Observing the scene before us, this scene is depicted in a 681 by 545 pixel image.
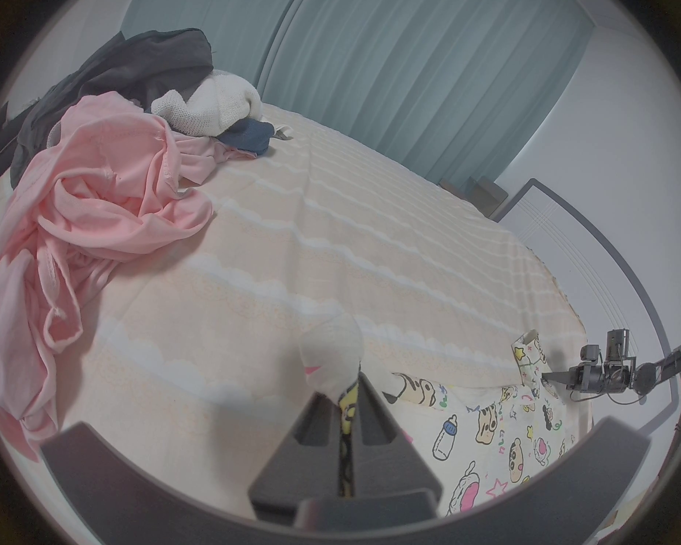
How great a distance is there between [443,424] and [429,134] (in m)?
1.416

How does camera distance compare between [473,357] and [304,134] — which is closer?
[473,357]

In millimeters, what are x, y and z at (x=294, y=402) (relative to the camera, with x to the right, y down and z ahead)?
(-28, 77, 98)

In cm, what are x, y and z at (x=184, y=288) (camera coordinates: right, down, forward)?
(-10.9, 1.1, 11.1)

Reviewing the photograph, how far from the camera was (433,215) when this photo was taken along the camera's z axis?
1.618 ft

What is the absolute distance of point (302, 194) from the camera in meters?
0.252

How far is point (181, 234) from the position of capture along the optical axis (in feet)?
0.367

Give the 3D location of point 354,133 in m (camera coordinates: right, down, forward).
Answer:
(0.081, -0.871, 1.025)

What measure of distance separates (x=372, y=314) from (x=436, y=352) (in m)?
0.079

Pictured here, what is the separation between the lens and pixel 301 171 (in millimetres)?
299

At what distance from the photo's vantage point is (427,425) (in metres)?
0.101

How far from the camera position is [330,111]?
933mm

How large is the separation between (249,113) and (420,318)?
35.3cm

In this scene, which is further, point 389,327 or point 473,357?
point 473,357

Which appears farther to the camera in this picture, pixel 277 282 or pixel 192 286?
pixel 277 282

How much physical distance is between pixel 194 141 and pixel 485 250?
2.395ft

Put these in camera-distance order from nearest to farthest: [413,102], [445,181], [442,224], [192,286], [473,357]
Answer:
[192,286] < [473,357] < [442,224] < [413,102] < [445,181]

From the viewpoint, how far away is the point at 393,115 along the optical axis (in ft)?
3.027

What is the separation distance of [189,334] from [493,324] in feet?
1.287

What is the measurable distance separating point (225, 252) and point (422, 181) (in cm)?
92.2

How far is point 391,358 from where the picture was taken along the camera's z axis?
14.6cm

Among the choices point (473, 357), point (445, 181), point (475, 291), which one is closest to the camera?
point (473, 357)

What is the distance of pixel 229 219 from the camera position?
0.550ft
